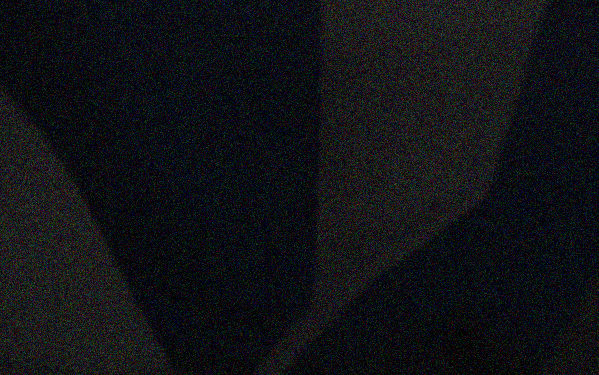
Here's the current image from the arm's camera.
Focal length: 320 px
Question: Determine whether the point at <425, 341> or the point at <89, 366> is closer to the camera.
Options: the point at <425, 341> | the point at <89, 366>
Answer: the point at <89, 366>

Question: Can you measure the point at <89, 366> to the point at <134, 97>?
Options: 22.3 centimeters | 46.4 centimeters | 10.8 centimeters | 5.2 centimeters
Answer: 5.2 centimeters

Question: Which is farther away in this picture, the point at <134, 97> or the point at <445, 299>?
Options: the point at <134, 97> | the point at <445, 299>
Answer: the point at <445, 299>

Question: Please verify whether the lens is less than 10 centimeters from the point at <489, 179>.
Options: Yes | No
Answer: Yes

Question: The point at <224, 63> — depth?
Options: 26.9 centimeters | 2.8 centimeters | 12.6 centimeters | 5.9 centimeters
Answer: 5.9 centimeters

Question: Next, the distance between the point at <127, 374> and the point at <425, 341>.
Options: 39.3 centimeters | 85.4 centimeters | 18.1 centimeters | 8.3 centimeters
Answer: 8.3 centimeters

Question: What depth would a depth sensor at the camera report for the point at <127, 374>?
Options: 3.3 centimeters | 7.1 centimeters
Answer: 7.1 centimeters

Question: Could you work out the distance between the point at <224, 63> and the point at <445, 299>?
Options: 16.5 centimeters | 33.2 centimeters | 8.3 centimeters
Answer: 8.3 centimeters

